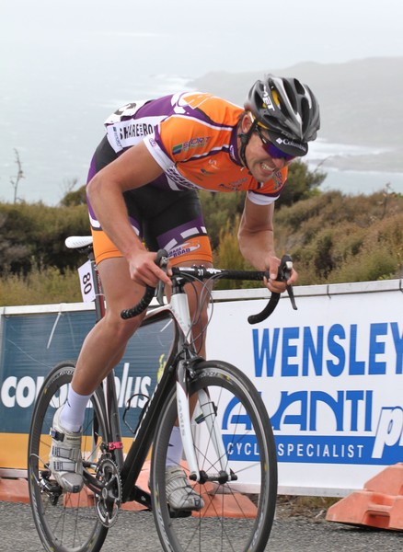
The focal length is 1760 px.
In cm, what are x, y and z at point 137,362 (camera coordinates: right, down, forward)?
(-41, 56, 1134)

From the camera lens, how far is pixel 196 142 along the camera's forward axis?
665 cm

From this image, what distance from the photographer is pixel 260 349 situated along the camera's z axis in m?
10.4

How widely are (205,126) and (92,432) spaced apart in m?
1.87

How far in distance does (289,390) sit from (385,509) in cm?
162

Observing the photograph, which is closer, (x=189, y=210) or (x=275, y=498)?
(x=275, y=498)

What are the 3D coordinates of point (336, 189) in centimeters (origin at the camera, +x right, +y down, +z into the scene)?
(241, -155, 3139)

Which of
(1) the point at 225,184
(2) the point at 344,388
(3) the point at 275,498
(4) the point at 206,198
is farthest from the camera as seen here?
(4) the point at 206,198

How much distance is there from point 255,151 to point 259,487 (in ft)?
11.1

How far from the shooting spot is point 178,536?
6543 mm

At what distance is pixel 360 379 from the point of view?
30.9 feet

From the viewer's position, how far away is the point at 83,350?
7.33 meters

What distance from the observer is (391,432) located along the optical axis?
9.13m

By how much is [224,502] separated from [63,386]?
5.43ft

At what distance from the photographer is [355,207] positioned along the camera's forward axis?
28049 millimetres

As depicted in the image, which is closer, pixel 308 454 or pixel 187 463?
pixel 187 463

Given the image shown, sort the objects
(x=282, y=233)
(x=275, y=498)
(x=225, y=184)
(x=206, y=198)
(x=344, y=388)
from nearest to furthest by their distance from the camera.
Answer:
1. (x=275, y=498)
2. (x=225, y=184)
3. (x=344, y=388)
4. (x=282, y=233)
5. (x=206, y=198)

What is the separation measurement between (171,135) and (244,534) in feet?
4.98

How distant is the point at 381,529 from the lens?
28.7 ft

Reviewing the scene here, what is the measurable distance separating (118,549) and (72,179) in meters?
33.2

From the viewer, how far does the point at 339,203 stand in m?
28.5

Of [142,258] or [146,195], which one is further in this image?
[146,195]

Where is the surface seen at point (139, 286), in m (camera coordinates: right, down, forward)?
(-0.25, 0.04, 7.18)
